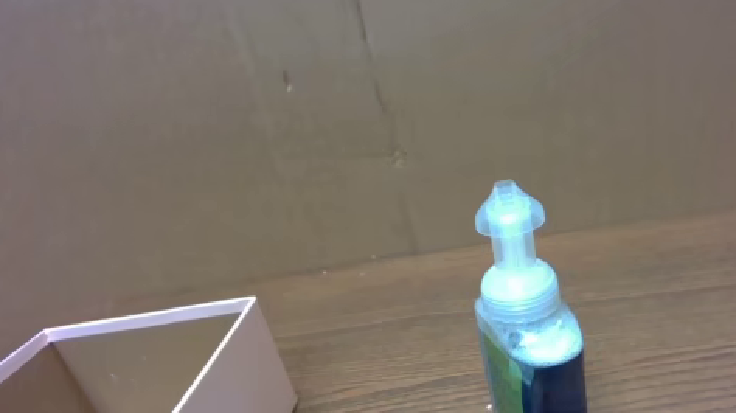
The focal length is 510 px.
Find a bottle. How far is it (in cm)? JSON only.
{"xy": [527, 320], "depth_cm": 26.5}
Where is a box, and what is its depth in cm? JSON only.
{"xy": [118, 376], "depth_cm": 41.6}
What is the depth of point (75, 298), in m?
0.727
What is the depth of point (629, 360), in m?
0.383
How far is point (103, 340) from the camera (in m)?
0.400
